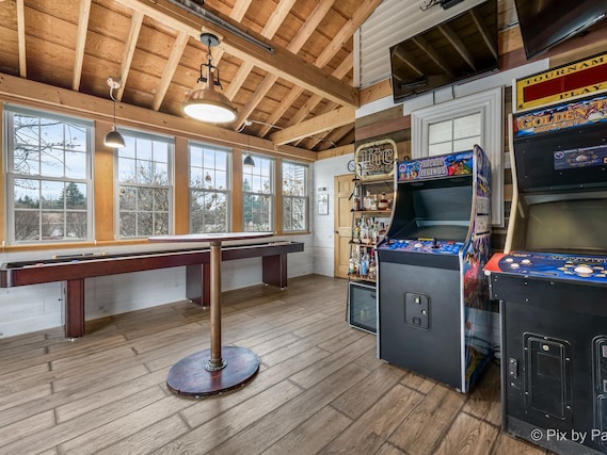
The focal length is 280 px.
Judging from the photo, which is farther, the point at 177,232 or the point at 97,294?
the point at 177,232

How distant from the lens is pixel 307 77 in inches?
131

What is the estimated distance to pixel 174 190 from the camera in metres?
4.29

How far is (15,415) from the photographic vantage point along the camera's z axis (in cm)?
183

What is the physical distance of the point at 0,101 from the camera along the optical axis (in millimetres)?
3106

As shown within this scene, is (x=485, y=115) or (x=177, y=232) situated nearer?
(x=485, y=115)

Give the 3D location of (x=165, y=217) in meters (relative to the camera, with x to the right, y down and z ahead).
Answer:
(-2.10, -0.14, 4.30)

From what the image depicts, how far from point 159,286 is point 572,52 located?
5162mm

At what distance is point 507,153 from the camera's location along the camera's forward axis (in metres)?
2.35

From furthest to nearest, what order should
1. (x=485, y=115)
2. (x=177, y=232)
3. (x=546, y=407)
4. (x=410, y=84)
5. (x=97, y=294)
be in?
(x=177, y=232), (x=97, y=294), (x=410, y=84), (x=485, y=115), (x=546, y=407)

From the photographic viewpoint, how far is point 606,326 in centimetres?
124

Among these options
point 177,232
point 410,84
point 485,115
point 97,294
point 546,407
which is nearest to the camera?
point 546,407

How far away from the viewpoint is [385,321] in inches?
89.6

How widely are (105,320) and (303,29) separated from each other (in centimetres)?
439

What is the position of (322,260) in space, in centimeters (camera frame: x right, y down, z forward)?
(43, 73, 606)

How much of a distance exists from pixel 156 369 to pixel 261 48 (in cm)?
322

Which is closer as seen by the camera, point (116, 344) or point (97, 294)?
point (116, 344)

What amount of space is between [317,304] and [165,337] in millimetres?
1949

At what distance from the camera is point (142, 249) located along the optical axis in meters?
4.02

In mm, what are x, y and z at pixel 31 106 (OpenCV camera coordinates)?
(-3108, -1391, 3276)

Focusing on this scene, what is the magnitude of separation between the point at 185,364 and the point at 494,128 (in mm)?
3391

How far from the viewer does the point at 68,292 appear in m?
3.01

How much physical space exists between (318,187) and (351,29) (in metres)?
3.13
